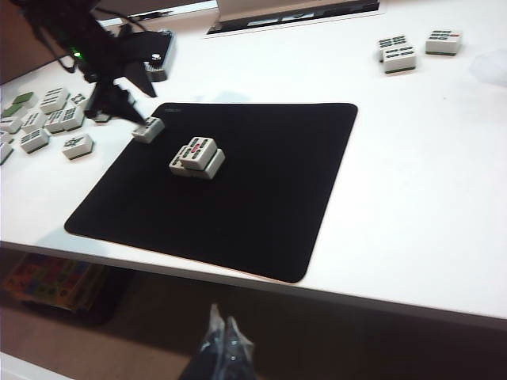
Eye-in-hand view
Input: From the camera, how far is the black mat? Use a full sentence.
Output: The distance between the camera and the black mat comes out to 432 mm.
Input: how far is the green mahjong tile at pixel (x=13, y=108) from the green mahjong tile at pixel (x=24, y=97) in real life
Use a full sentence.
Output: Measured point to point, the green mahjong tile at pixel (x=24, y=97) and the green mahjong tile at pixel (x=13, y=108) are 40 mm apart.
